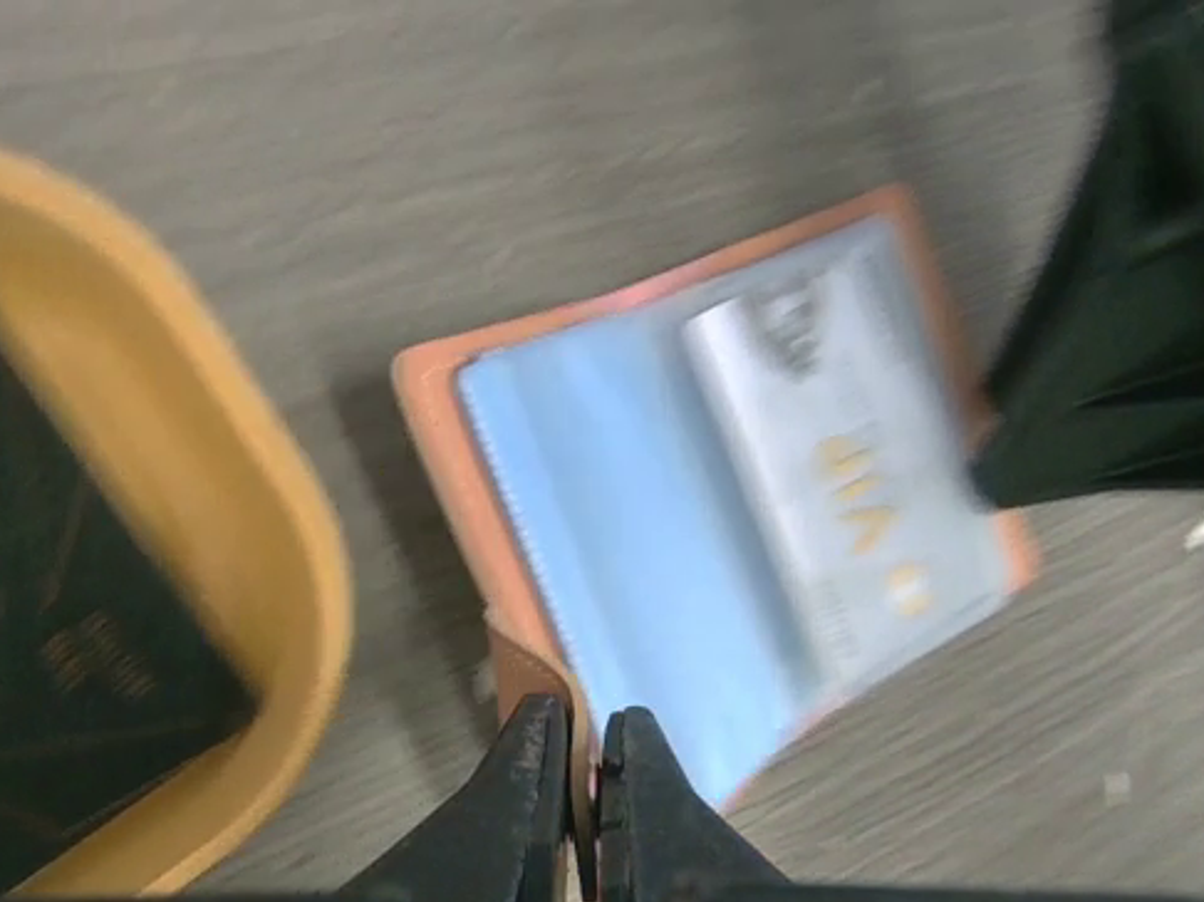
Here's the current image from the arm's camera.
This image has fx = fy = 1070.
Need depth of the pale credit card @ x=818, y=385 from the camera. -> Relative to the camera, the pale credit card @ x=818, y=385 sits at a depth of 23.2 centimeters.
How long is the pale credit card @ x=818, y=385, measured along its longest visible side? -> The overall length of the pale credit card @ x=818, y=385 works out to 8.8 centimeters.
